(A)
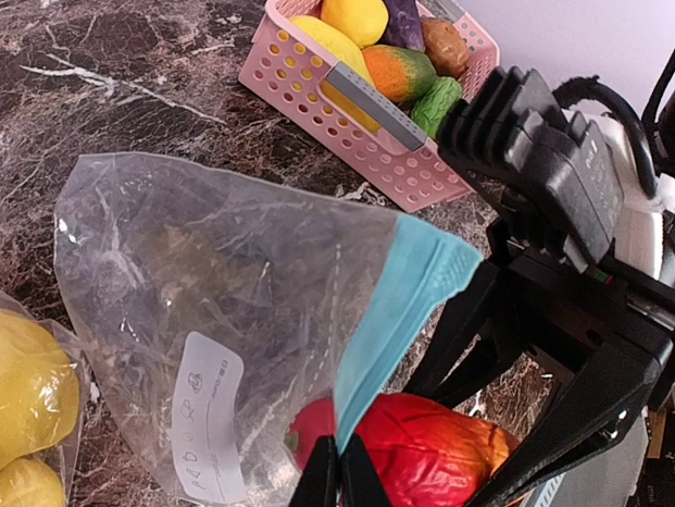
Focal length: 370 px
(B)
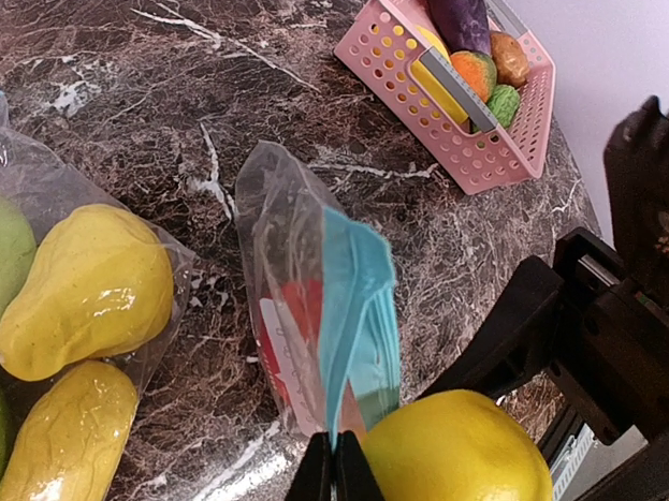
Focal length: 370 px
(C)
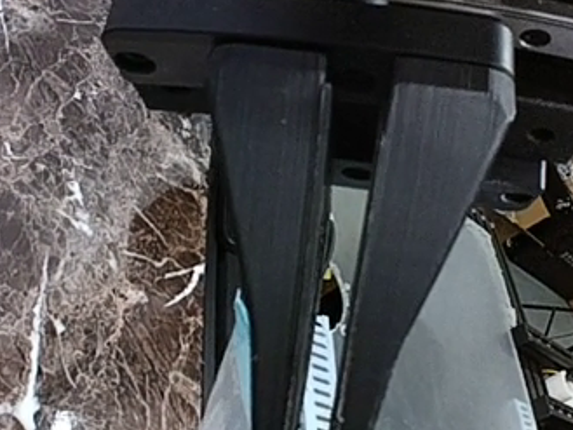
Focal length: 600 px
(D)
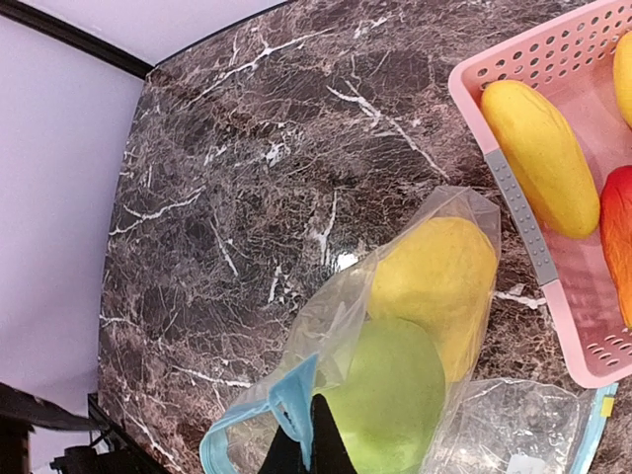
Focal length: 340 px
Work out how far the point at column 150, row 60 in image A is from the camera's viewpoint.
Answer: 23.7 cm.
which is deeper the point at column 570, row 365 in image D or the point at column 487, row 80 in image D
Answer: The point at column 487, row 80 in image D.
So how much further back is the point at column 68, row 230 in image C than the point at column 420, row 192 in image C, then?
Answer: 27.5 cm.
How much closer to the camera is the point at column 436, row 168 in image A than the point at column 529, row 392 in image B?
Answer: 7.9 cm.
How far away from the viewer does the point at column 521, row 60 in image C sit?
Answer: 10.9 cm.
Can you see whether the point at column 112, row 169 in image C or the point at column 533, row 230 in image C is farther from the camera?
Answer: The point at column 533, row 230 in image C.
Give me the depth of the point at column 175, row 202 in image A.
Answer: 21.5 cm.
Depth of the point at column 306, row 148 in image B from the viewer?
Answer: 26.5 cm.
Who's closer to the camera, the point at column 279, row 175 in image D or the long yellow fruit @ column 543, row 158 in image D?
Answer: The long yellow fruit @ column 543, row 158 in image D.
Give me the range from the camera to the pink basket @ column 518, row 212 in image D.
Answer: 15.7 cm.
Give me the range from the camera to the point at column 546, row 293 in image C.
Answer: 354.1 cm.
